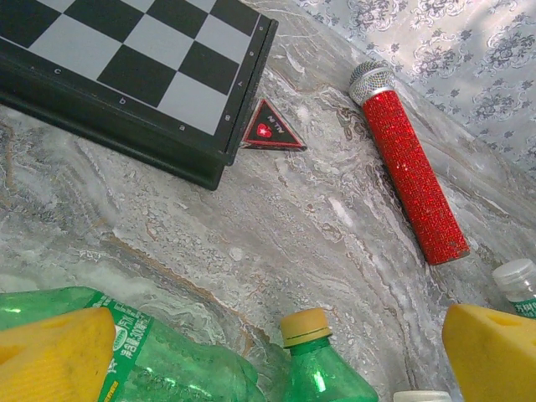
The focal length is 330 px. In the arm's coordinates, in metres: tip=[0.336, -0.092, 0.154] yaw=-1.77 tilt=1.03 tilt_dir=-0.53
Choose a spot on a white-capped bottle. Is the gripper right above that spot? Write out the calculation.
White-capped bottle: at (519, 280)
Spot straight below the gripper: (194, 347)
Gap right in the picture ≈ 0.318 m
Gap up in the picture ≈ 0.071 m
Picture right, in the arm's axes = (cos(yaw), sin(yaw)) = (cos(-1.77), sin(-1.77)) = (-0.198, -0.980)
Picture up, in the arm's axes = (-sin(yaw), cos(yaw)) = (0.980, -0.198)
Move = gap right * picture right + gap up * picture up = 0.318 * (-0.198, -0.980) + 0.071 * (0.980, -0.198) = (0.007, -0.326) m
New position = tip + move = (0.336, -0.092) + (0.007, -0.326) = (0.343, -0.418) m
Distance to move = sqrt(0.007^2 + (-0.326)^2) = 0.326 m
Lined up (within 0.02 m)? 0.326 >= 0.02, so no
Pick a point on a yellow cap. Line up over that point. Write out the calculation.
Yellow cap: at (303, 325)
Spot straight below the gripper: (194, 347)
Gap right in the picture ≈ 0.068 m
Gap up in the picture ≈ 0.016 m
Picture right, in the arm's axes = (cos(yaw), sin(yaw)) = (cos(-1.77), sin(-1.77)) = (-0.198, -0.980)
Picture up, in the arm's axes = (-sin(yaw), cos(yaw)) = (0.980, -0.198)
Move = gap right * picture right + gap up * picture up = 0.068 * (-0.198, -0.980) + 0.016 * (0.980, -0.198) = (0.002, -0.070) m
New position = tip + move = (0.336, -0.092) + (0.002, -0.070) = (0.338, -0.162) m
Distance to move = sqrt(0.002^2 + (-0.070)^2) = 0.070 m
Lined up before the move (within 0.02 m)? 0.070 >= 0.02, so no
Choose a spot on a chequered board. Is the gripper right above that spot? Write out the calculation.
Chequered board: at (126, 59)
Spot straight below the gripper: (194, 347)
Gap right in the picture ≈ -0.067 m
Gap up in the picture ≈ 0.178 m
Picture right, in the arm's axes = (cos(yaw), sin(yaw)) = (cos(-1.77), sin(-1.77)) = (-0.198, -0.980)
Picture up, in the arm's axes = (-sin(yaw), cos(yaw)) = (0.980, -0.198)
Move = gap right * picture right + gap up * picture up = -0.067 * (-0.198, -0.980) + 0.178 * (0.980, -0.198) = (0.188, 0.030) m
New position = tip + move = (0.336, -0.092) + (0.188, 0.030) = (0.524, -0.062) m
Distance to move = sqrt(0.188^2 + 0.030^2) = 0.190 m
Lined up (within 0.02 m)? 0.190 >= 0.02, so no
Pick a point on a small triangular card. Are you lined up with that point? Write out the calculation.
Small triangular card: at (272, 129)
Spot straight below the gripper: (194, 347)
Gap right in the picture ≈ 0.061 m
Gap up in the picture ≈ 0.190 m
Picture right, in the arm's axes = (cos(yaw), sin(yaw)) = (cos(-1.77), sin(-1.77)) = (-0.198, -0.980)
Picture up, in the arm's axes = (-sin(yaw), cos(yaw)) = (0.980, -0.198)
Move = gap right * picture right + gap up * picture up = 0.061 * (-0.198, -0.980) + 0.190 * (0.980, -0.198) = (0.174, -0.097) m
New position = tip + move = (0.336, -0.092) + (0.174, -0.097) = (0.510, -0.189) m
Distance to move = sqrt(0.174^2 + (-0.097)^2) = 0.199 m
Lined up (within 0.02 m)? 0.199 >= 0.02, so no
